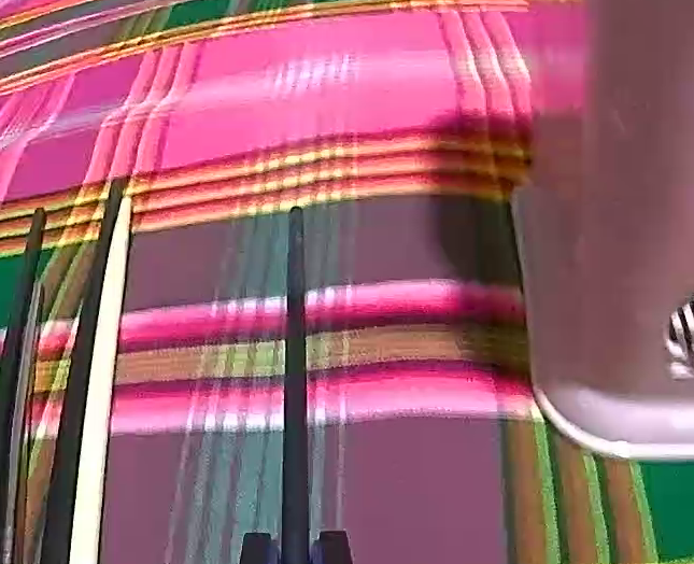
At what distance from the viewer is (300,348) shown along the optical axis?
0.16 meters

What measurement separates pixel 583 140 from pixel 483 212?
83 millimetres

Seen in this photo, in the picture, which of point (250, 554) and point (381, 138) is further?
point (381, 138)

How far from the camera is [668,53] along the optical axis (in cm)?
7.6

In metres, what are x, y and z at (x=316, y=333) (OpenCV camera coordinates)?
(-0.007, 0.013, 0.163)

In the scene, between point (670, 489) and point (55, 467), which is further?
point (55, 467)

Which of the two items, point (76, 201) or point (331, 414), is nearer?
point (331, 414)

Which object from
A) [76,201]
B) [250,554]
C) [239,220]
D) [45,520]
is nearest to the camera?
[250,554]

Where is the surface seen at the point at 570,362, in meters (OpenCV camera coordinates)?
(0.047, 0.015, 0.132)

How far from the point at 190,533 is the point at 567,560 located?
78mm

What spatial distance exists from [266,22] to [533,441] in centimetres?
24.7

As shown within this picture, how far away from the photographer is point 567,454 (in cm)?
13.1

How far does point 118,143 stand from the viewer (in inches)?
9.65

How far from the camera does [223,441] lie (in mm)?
145

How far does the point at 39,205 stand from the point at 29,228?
0.042ft

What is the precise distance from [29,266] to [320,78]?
13.0 centimetres

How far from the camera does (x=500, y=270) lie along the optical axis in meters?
0.17

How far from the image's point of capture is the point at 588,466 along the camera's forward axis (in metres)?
0.13

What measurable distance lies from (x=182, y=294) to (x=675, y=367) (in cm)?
12.7

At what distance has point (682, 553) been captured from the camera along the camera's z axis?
0.366 ft

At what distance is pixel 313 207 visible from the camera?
0.20 metres

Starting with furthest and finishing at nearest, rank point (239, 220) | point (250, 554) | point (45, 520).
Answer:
point (239, 220)
point (45, 520)
point (250, 554)

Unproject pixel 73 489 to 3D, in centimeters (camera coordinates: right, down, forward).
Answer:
(-6.4, 4.7, 14.0)
